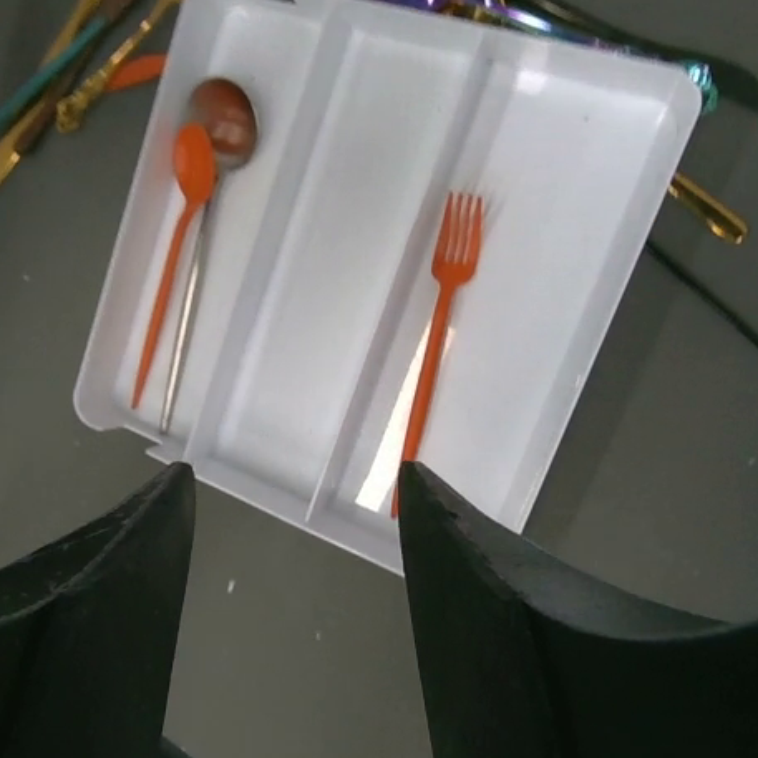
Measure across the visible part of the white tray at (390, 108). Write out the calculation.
True size ≈ 27.4 cm
Opposite edges: (307, 530), (451, 19)
Apparent size = sqrt((451 - 307)^2 + (530 - 19)^2) = 531 px
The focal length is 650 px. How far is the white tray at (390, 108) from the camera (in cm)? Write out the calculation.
Depth = focal length * true size / apparent size = 650 * 27.4 / 531 = 33.5 cm
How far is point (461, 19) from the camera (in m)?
0.341
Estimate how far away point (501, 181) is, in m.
0.337
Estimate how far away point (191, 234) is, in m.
0.396
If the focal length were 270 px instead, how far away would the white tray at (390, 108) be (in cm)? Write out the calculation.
Depth = focal length * true size / apparent size = 270 * 27.4 / 531 = 13.9 cm
